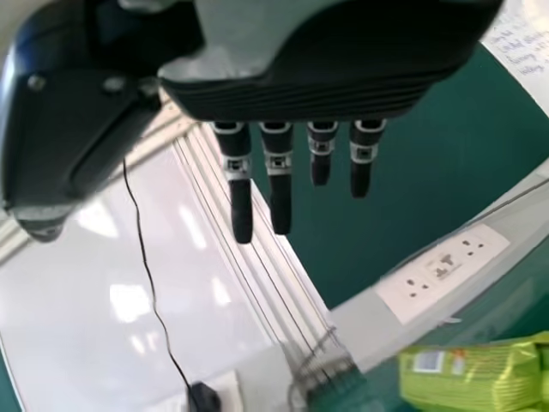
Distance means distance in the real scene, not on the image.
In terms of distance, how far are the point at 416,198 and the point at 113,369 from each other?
0.71 m

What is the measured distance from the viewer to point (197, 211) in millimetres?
656

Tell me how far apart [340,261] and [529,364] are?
0.48m

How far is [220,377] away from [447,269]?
429mm

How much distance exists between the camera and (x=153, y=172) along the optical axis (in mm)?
696

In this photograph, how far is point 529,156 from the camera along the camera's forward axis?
603 mm

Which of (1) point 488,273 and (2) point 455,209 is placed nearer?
(1) point 488,273

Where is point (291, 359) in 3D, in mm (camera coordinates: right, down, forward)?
(-4, 267, 529)

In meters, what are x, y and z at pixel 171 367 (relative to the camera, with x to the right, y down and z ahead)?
(-0.239, 0.315, 0.561)

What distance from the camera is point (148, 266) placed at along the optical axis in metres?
0.63

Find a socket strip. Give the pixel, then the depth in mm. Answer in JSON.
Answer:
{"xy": [441, 273], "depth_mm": 493}

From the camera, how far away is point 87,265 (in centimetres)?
64.0

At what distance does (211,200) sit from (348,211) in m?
0.28

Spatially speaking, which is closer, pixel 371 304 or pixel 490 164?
pixel 371 304

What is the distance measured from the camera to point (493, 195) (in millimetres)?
589

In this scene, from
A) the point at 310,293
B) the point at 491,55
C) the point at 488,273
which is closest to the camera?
the point at 488,273

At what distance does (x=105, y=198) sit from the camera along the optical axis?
0.69 meters

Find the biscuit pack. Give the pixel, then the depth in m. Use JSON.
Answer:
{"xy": [475, 378], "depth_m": 0.140}

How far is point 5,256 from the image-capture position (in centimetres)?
65.4
